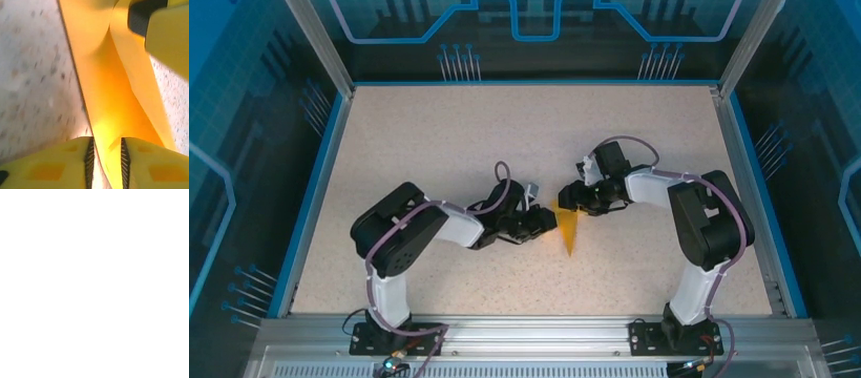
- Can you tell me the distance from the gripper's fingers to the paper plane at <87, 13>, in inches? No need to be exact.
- 2 inches
